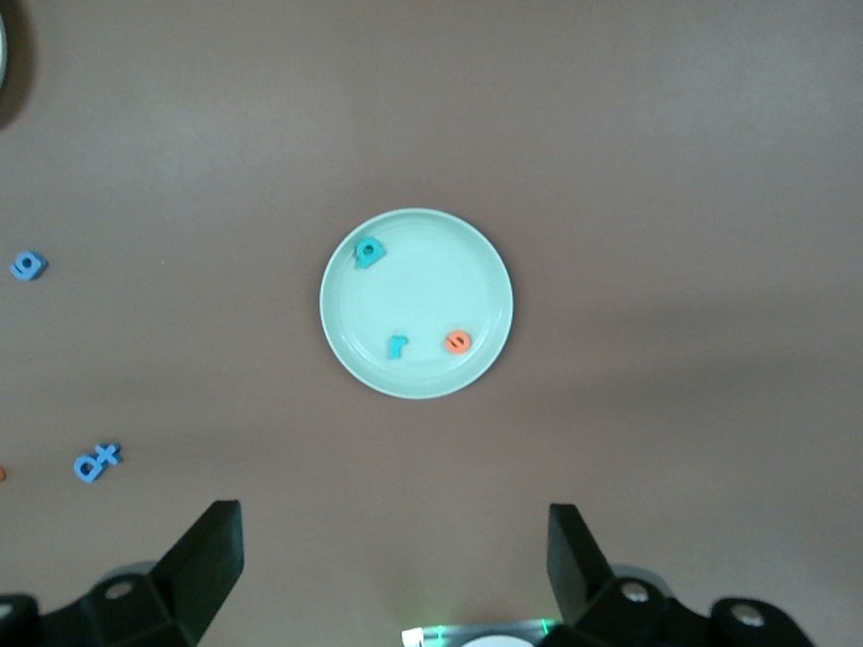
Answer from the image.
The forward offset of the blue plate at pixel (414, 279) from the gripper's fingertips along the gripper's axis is 0.398 m.
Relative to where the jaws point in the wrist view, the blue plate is 0.063 m up.
